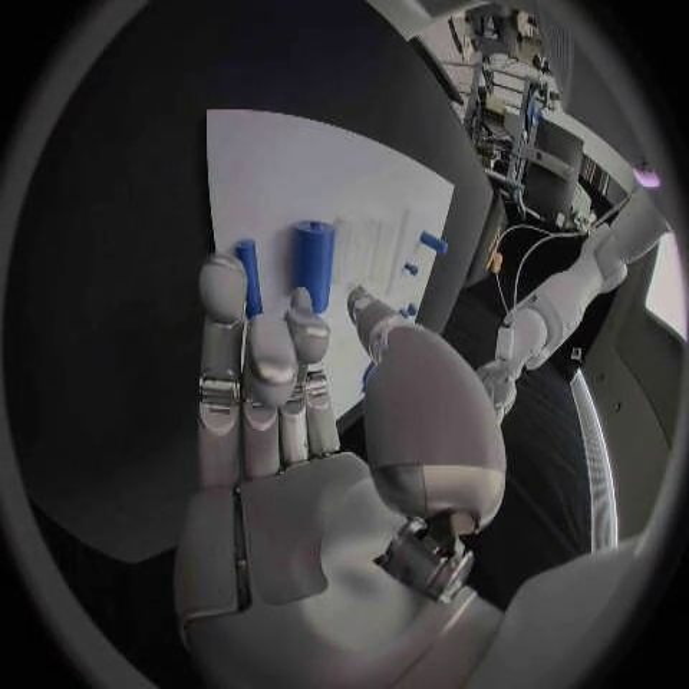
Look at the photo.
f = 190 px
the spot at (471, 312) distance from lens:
1977 millimeters
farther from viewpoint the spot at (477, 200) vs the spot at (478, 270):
the spot at (478, 270)
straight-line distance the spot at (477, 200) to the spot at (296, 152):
534 millimeters
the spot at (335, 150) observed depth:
131 millimeters
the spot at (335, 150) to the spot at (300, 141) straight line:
33 millimeters
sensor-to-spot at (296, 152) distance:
115 millimeters
